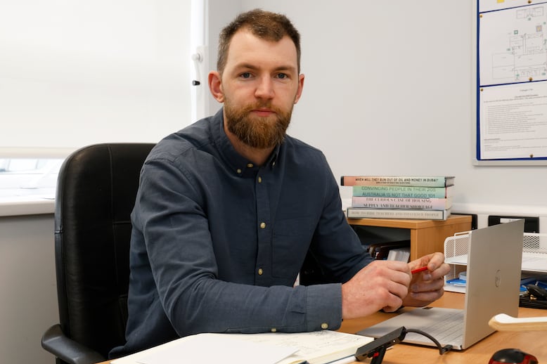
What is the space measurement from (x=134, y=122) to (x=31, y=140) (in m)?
0.42

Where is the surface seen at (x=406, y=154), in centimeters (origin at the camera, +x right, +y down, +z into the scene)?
(48, -10, 211)

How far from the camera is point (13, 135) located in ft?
6.13

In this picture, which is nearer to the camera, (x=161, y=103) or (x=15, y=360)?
(x=15, y=360)

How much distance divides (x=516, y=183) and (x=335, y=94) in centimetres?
78

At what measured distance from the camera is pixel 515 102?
1853 mm

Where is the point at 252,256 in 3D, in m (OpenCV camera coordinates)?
(-0.05, 0.17, 1.35)

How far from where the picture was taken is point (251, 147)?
137 centimetres

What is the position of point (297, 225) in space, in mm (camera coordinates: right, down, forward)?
(59, 108, 1420)

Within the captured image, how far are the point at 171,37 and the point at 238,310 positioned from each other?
1641mm

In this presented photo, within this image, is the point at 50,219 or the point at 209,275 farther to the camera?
the point at 50,219

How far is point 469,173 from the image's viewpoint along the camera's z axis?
196cm

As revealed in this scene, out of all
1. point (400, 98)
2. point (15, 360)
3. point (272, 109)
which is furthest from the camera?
point (400, 98)

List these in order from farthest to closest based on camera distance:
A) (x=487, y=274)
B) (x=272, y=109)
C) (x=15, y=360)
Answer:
(x=15, y=360), (x=272, y=109), (x=487, y=274)

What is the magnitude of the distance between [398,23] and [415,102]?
1.00ft

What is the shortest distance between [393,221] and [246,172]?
0.61 meters

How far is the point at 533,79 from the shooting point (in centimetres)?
182

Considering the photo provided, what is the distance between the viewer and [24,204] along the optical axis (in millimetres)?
1730

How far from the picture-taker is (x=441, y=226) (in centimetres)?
180

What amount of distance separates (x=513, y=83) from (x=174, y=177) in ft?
3.94

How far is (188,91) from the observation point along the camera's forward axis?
8.08ft

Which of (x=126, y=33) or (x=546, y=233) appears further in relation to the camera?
(x=126, y=33)

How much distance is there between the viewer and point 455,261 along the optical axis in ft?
4.99
